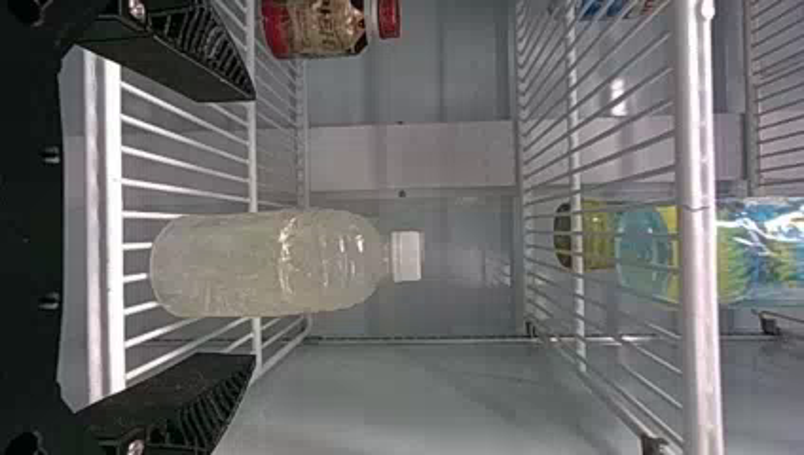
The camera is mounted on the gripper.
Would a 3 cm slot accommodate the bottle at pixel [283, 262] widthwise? no
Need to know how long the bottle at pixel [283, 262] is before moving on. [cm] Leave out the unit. 14.9
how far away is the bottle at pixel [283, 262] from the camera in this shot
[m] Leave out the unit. 0.226
